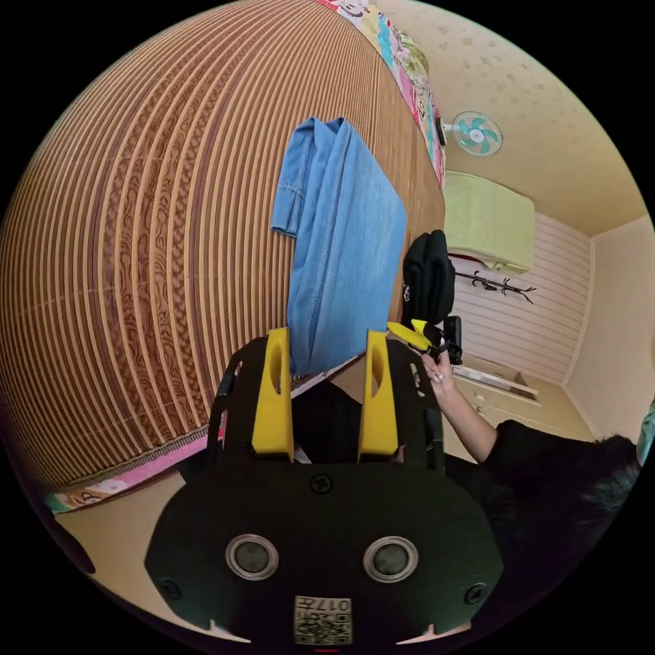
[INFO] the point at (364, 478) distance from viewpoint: 5 centimetres
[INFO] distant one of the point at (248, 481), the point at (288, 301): the point at (288, 301)
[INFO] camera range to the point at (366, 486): 4 centimetres
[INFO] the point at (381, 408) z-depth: 7 centimetres
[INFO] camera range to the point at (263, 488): 4 centimetres
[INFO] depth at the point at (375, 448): 6 centimetres
